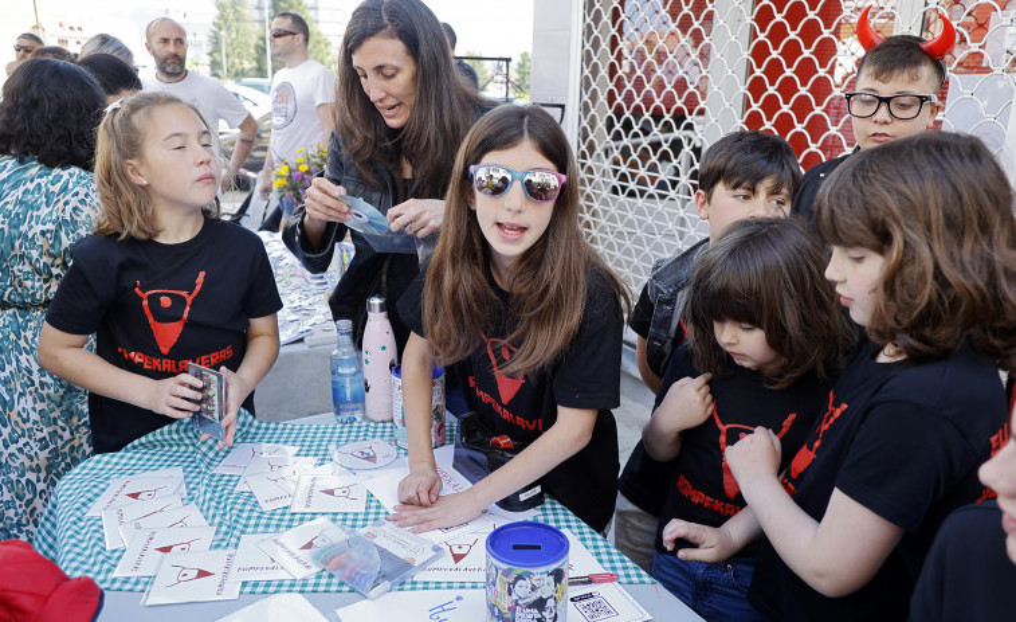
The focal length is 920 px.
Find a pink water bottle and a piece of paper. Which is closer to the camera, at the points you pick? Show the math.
Pink water bottle: pixel (379, 360), depth ≈ 176.7 cm
Piece of paper: pixel (161, 547), depth ≈ 134.4 cm
Depths: 134.4 < 176.7
Closer: piece of paper
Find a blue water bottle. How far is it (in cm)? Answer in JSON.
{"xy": [346, 376], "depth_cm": 180.0}
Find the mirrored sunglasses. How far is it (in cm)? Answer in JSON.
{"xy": [508, 176], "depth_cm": 145.1}
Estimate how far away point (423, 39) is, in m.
1.793
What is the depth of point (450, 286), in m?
1.548
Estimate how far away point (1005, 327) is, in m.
1.125
